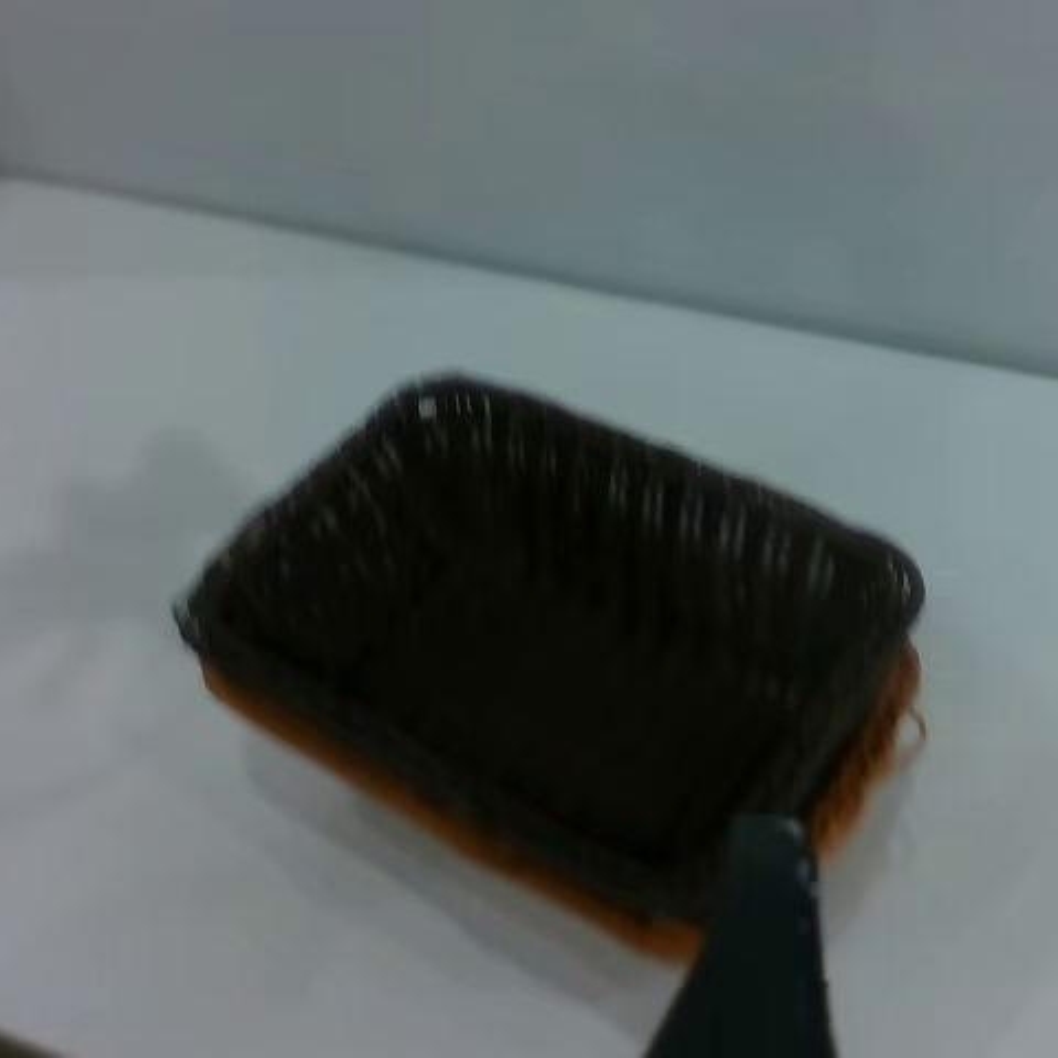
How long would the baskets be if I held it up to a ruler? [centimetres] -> I'd guess 28.9 centimetres.
